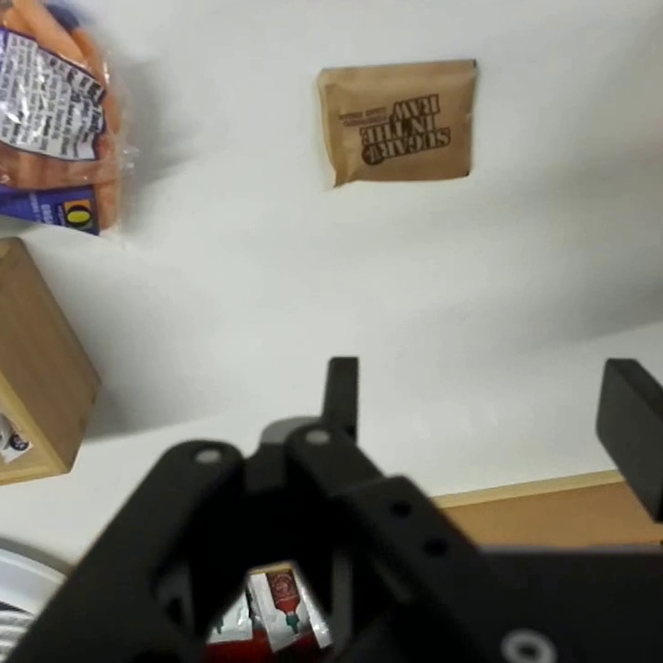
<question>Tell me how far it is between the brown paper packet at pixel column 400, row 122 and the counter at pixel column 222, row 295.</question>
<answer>approx. 124 mm</answer>
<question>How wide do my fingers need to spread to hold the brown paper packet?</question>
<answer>approx. 64 mm</answer>
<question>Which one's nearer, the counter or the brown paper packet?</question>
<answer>the brown paper packet</answer>
